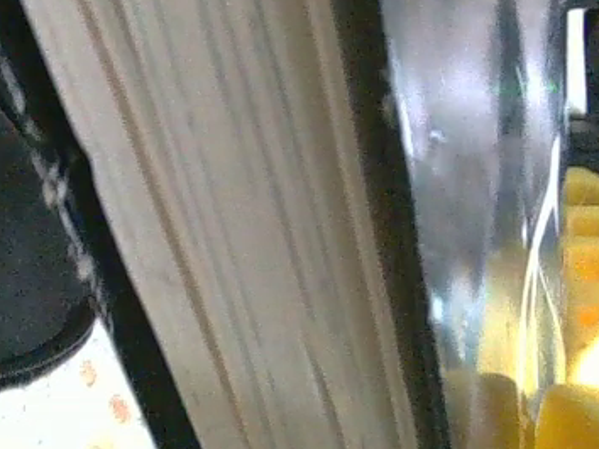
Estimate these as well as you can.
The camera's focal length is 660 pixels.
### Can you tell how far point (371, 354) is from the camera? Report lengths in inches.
2.7 in from the camera.

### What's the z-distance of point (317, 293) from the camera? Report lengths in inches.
It's 2.6 in away.

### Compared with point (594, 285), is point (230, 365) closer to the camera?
yes

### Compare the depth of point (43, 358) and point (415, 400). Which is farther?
Point (43, 358) is more distant.

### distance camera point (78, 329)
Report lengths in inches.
10.9 in or so.

